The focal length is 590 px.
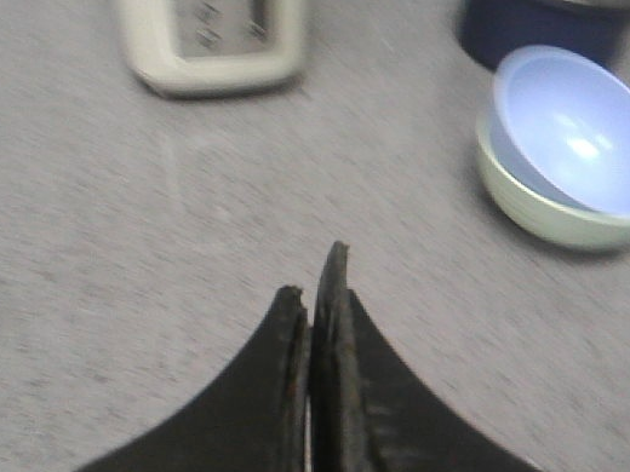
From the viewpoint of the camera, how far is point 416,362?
0.35 metres

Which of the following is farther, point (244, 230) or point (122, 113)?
point (122, 113)

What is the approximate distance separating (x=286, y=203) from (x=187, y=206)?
7.0 cm

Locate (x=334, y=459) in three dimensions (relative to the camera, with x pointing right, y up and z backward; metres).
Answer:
(0.003, -0.030, -0.082)

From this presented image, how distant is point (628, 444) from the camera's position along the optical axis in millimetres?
325

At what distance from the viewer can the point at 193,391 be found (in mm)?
326

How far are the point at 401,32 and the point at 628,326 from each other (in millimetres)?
377

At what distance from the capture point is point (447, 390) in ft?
1.11

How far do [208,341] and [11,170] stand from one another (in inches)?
8.20

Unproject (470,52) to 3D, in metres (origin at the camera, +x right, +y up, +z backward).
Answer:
(0.158, 0.186, -0.591)

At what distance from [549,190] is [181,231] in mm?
240

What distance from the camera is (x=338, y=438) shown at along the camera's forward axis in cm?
8.2

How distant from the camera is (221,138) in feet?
1.55

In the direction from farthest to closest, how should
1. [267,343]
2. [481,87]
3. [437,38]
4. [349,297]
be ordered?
[437,38] → [481,87] → [349,297] → [267,343]

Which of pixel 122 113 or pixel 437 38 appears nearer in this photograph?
pixel 122 113

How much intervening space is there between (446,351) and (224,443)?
0.996ft

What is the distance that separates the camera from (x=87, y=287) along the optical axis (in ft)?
1.20

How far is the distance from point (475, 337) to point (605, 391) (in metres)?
0.07

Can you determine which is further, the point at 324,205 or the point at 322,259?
the point at 324,205

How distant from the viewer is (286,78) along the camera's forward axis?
20.02 inches

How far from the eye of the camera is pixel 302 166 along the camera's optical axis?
0.46m

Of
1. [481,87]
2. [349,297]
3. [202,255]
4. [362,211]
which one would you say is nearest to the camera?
[349,297]

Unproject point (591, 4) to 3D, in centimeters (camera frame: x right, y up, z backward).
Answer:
(23.9, 20.0, -50.2)
